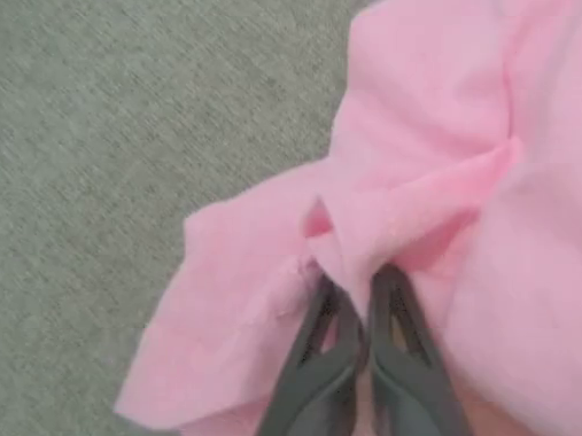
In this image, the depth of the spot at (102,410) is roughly 151 millimeters.
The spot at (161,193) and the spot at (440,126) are 78 millimeters apart.
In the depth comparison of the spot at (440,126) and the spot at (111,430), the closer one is the spot at (440,126).
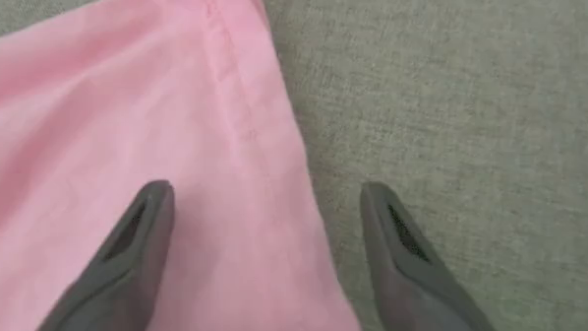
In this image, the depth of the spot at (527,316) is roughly 124 millimeters.
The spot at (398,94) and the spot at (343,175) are 34 millimeters apart.
